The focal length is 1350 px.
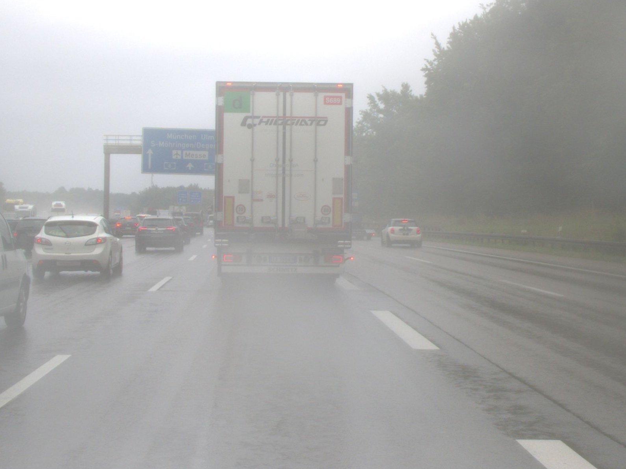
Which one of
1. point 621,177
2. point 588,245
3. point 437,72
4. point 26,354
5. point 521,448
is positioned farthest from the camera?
point 621,177

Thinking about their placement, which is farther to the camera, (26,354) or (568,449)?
(26,354)

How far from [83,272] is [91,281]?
10.1 inches

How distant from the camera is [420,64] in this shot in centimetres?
2510

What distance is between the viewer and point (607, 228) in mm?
62636

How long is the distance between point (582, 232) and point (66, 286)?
135ft

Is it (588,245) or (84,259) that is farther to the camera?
(588,245)

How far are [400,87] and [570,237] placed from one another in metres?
39.6

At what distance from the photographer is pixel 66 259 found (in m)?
29.7

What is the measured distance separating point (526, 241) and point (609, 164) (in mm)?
7547

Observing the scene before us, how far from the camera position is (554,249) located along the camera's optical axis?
6446cm

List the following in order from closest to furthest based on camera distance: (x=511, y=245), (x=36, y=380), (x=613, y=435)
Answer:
(x=613, y=435) → (x=36, y=380) → (x=511, y=245)

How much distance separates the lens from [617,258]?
53670 millimetres

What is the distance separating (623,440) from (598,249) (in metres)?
51.3

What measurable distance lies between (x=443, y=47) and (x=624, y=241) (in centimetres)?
3185

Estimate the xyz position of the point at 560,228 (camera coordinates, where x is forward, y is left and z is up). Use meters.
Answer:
(72.41, -13.20, 0.31)

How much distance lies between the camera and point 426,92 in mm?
25356

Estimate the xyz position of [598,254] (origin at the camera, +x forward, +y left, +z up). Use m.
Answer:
(56.50, -11.90, -0.82)

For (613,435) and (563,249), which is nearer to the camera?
(613,435)

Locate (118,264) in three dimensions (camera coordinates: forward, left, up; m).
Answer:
(30.06, 4.35, -0.66)

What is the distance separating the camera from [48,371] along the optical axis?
41.8 ft

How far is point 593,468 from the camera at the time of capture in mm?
8222

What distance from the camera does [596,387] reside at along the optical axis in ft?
40.5
